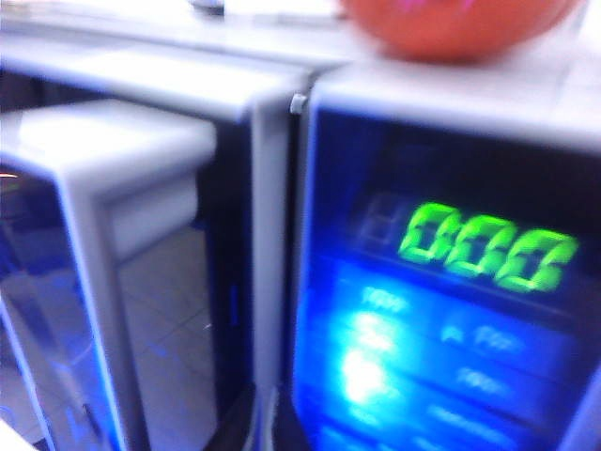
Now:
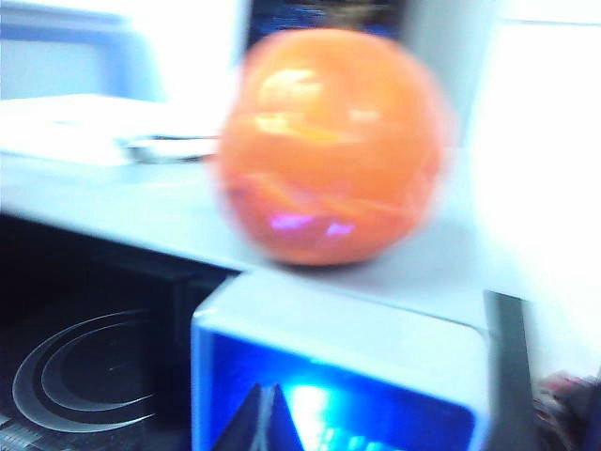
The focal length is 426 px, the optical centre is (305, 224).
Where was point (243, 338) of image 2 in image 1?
[361, 115]
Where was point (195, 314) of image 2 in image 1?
[301, 95]
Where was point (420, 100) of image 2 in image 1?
out of view
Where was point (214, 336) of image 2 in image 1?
[324, 118]
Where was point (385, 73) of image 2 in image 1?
out of view
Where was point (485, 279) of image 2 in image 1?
out of view
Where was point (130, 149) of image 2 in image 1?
[208, 8]
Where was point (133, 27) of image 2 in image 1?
out of view
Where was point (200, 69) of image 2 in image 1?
out of view
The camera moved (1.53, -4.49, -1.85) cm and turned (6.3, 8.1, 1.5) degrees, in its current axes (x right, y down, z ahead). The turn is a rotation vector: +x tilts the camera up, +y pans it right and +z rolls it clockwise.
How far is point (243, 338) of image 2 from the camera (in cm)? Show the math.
In image 1: (361, 115)
Lens distortion: small
Without the rotation = (361, 115) rotated by (-6.3, -8.1, -1.5) degrees = (298, 164)
Shift in y = 164 − 338 = -174 px
Pixels from centre = 164 − 224 = -60 px
Depth = (focal length × move down − pixels from centre × move ahead) ÷ shift = (426 × (-4.49) − (-60) × (-1.85)) ÷ (-174) = (-1912.74 − 111) ÷ (-174) = -2023.74 ÷ (-174) = 11.6 cm
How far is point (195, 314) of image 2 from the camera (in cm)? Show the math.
In image 1: (301, 95)
Lens distortion: small
Without the rotation = (301, 95) rotated by (-6.3, -8.1, -1.5) degrees = (238, 144)
Shift in y = 144 − 314 = -170 px
Pixels from centre = 144 − 224 = -80 px
Depth = (focal length × move down − pixels from centre × move ahead) ÷ shift = (426 × (-4.49) − (-80) × (-1.85)) ÷ (-170) = (-1912.74 − 148) ÷ (-170) = -2060.74 ÷ (-170) = 12.1 cm
